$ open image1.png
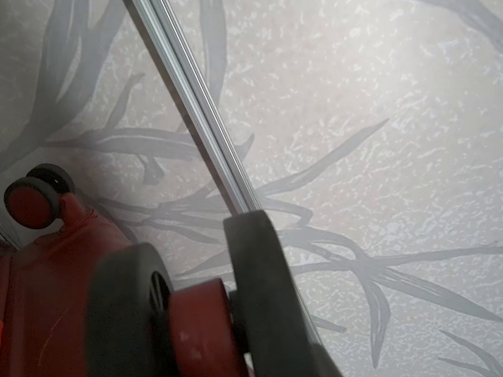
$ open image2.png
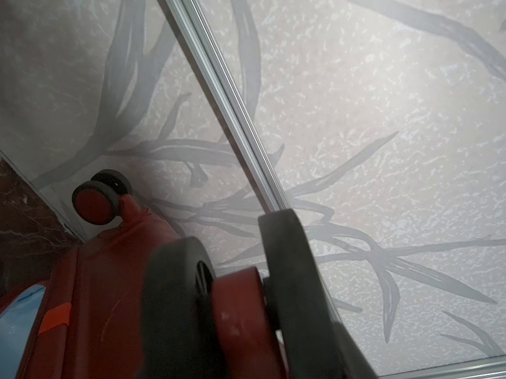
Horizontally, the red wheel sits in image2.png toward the left.
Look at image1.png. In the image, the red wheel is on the left.
